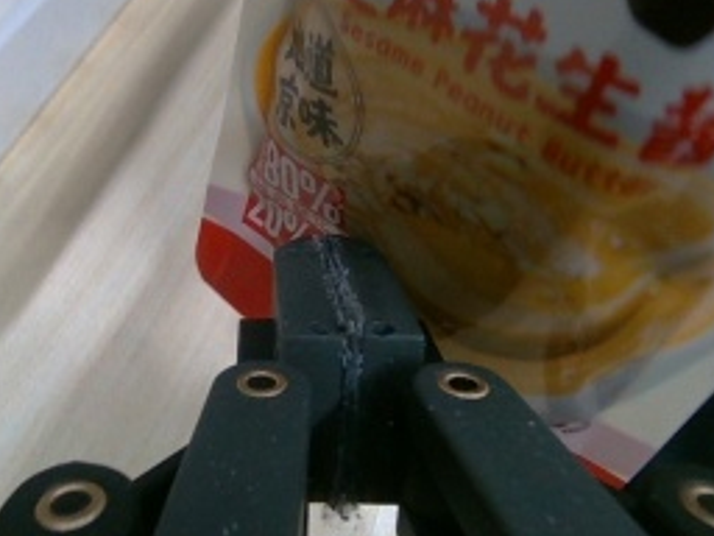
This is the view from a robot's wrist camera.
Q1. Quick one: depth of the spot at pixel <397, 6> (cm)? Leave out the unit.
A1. 8.3

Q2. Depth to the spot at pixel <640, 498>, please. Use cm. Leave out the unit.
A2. 6.4

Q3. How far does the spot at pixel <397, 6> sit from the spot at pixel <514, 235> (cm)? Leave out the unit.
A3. 4.3

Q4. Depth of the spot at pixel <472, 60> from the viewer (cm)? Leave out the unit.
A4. 9.4

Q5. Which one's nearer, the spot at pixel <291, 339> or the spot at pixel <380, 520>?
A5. spot at pixel <291, 339>

